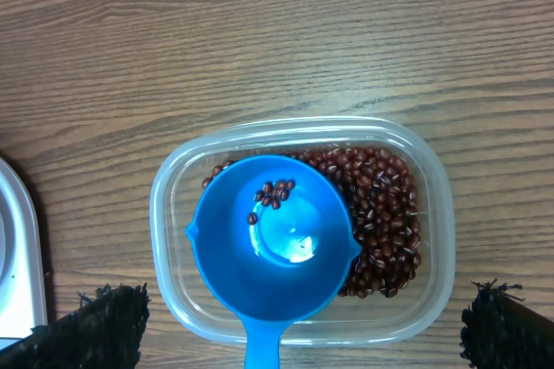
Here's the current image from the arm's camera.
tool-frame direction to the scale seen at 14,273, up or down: down
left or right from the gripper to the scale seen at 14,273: left
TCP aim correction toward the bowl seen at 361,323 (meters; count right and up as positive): [+0.03, -0.07]
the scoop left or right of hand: left
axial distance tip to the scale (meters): 0.13
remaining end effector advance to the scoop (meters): 0.10
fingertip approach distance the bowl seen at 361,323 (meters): 0.06
